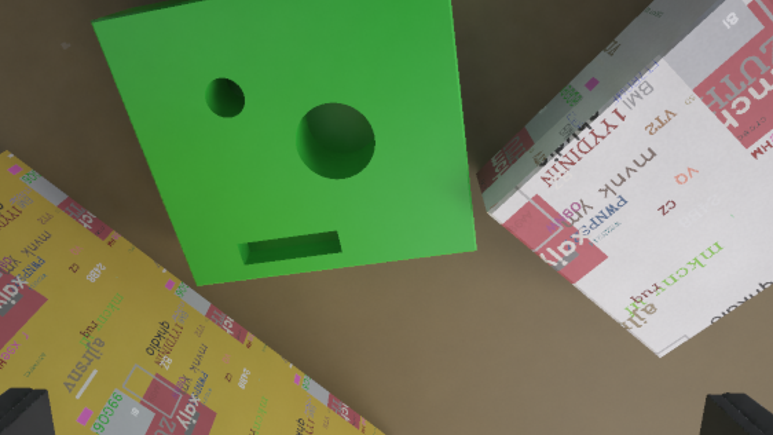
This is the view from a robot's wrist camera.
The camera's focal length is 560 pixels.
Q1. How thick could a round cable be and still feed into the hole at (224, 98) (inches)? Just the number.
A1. 0.4

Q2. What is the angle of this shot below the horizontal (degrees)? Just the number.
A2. 63

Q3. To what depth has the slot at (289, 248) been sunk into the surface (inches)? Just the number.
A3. 0.3

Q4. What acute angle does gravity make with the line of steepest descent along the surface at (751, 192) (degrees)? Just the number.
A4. 90

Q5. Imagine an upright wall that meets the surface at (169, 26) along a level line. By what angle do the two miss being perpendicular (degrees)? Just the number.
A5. 0

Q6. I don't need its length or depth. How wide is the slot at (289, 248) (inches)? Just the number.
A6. 0.3

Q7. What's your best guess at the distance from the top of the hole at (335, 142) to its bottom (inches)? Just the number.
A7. 0.7

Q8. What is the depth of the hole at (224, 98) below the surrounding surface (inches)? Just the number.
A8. 0.7

